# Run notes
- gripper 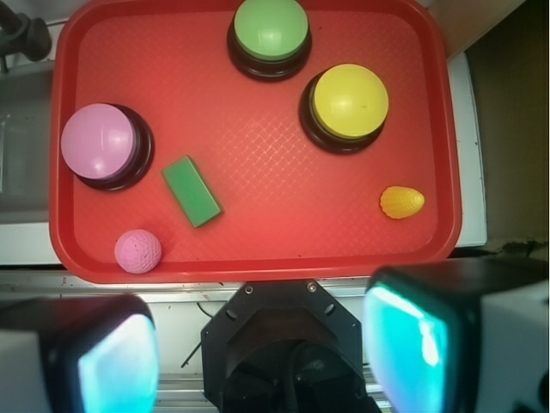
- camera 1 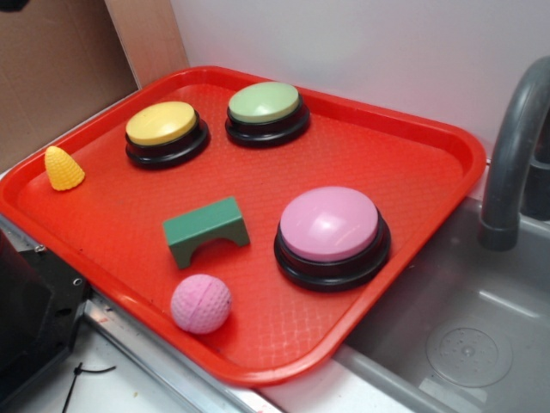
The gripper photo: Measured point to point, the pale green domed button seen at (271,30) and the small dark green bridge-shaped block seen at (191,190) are 160 millimetres apart.
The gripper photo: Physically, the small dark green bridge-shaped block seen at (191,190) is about 59 millimetres in length.
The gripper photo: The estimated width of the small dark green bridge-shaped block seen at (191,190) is 29 millimetres.
